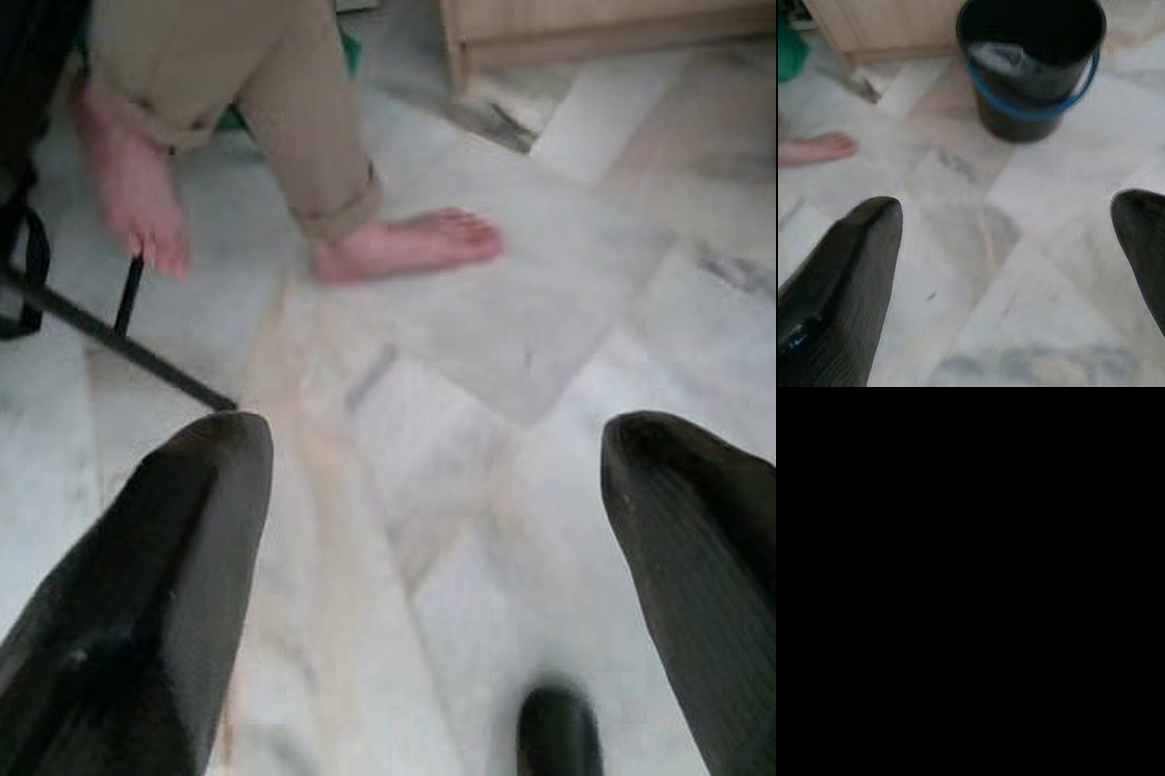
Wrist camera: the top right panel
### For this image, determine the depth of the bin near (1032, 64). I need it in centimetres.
Roughly 84.0 centimetres.

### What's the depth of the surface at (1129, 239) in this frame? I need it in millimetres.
The camera is 91 millimetres from the surface at (1129, 239).

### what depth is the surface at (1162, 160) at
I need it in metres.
That's 0.801 metres.

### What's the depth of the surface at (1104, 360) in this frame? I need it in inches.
Looks like 25.2 inches.

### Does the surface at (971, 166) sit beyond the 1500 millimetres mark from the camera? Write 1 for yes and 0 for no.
0

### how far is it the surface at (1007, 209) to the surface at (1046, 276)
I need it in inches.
Just about 6.9 inches.

